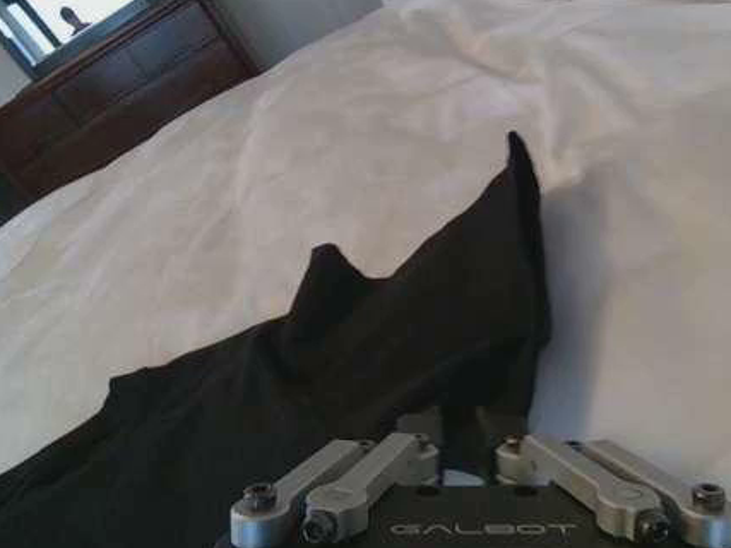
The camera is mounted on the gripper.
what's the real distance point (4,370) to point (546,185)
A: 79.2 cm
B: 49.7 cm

B

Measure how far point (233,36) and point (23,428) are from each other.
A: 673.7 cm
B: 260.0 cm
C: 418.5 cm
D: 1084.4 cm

B

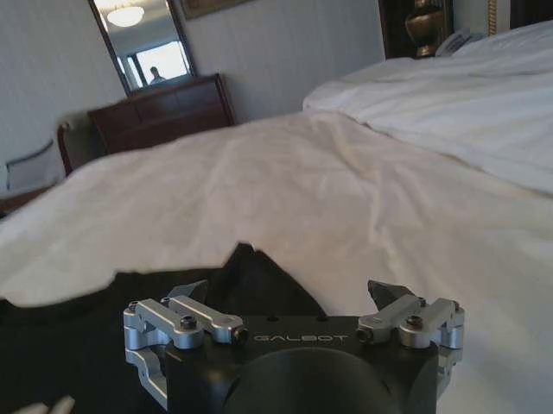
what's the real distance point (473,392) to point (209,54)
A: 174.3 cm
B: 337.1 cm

B

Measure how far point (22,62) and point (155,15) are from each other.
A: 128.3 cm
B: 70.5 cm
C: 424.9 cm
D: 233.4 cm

A

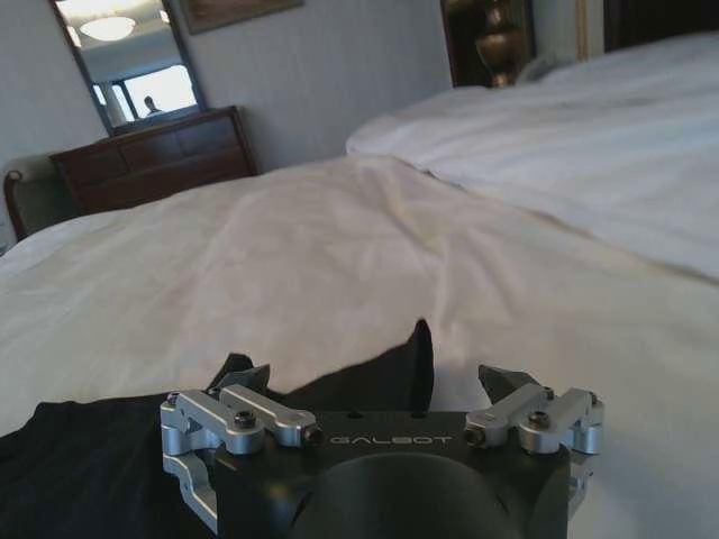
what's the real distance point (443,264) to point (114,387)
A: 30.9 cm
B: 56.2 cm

A

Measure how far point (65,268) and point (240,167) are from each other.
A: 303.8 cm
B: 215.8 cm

B

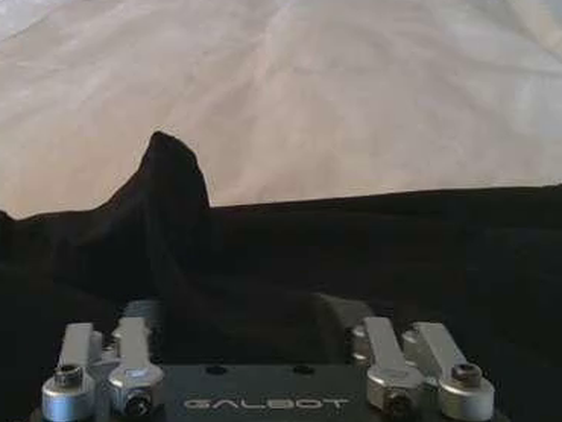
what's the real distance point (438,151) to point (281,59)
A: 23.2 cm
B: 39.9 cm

A

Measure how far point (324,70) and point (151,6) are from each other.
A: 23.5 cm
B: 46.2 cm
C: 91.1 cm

B

